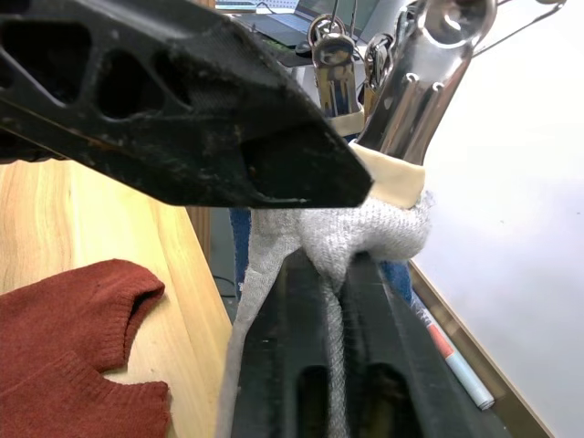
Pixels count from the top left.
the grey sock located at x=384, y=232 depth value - 7.9 cm
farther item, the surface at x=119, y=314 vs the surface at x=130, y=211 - The surface at x=130, y=211
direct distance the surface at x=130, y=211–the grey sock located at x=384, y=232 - 30.9 cm
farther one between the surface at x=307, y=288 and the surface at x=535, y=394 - The surface at x=535, y=394
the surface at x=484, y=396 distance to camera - 85.6 cm
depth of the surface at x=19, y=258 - 27.8 cm
